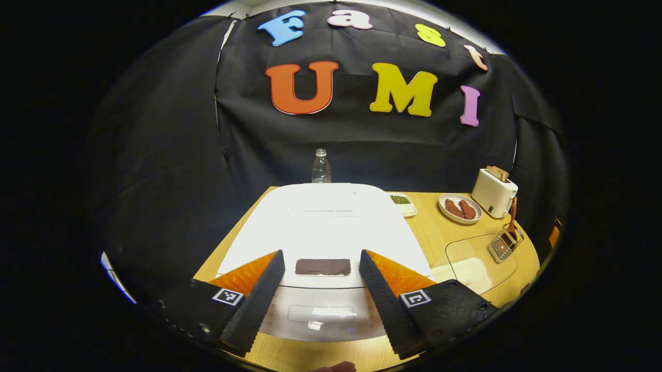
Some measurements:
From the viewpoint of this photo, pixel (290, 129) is 64.1 cm away.
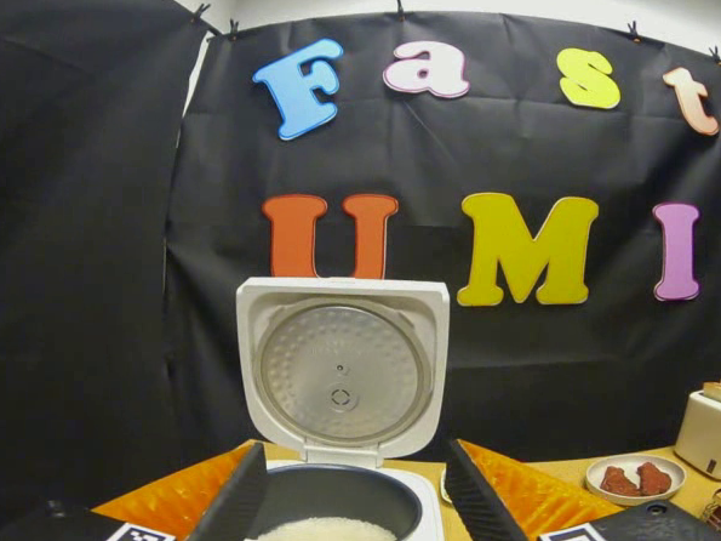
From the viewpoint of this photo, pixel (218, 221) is 87.7 cm away.
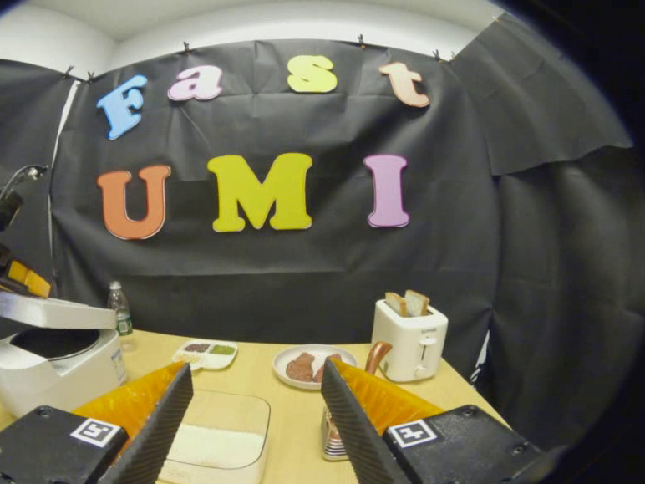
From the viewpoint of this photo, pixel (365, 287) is 95.4 cm away.
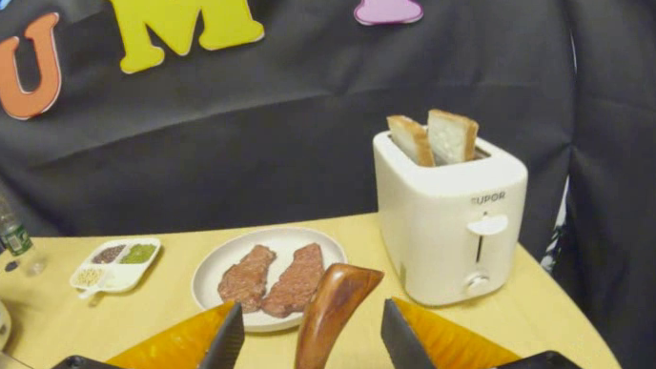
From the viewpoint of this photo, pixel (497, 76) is 61.2 cm away.
